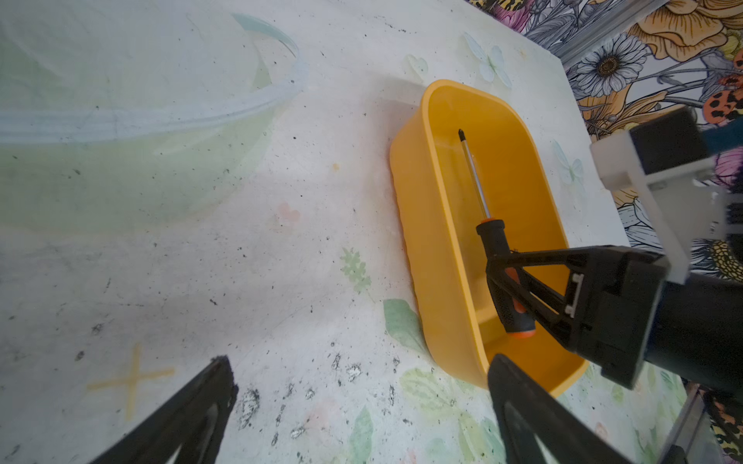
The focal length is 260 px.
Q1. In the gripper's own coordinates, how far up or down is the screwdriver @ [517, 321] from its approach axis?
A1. down: 8.0 centimeters

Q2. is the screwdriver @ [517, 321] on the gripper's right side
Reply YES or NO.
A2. YES

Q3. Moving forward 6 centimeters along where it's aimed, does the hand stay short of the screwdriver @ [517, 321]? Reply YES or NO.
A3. YES

